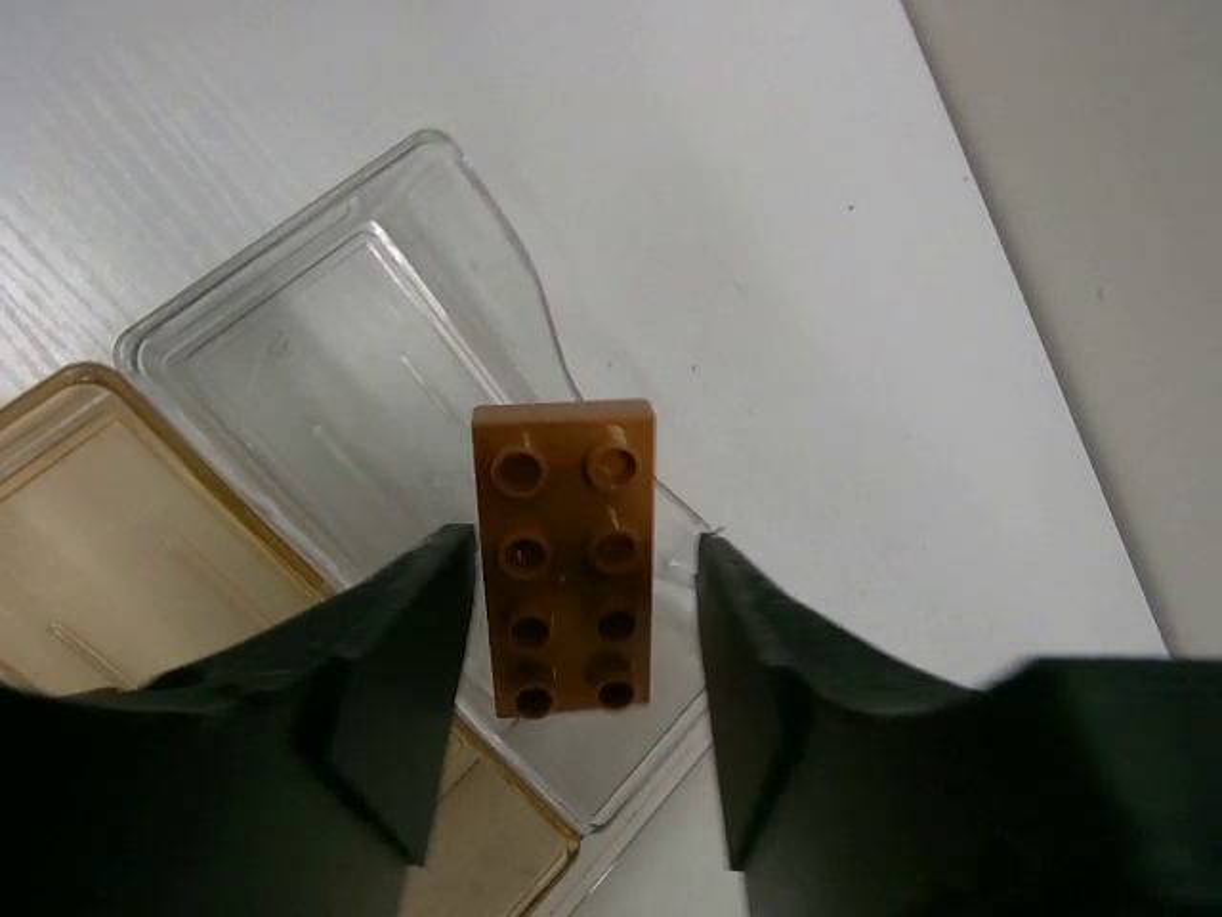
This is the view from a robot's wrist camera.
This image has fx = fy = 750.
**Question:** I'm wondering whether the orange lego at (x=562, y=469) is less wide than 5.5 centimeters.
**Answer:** yes

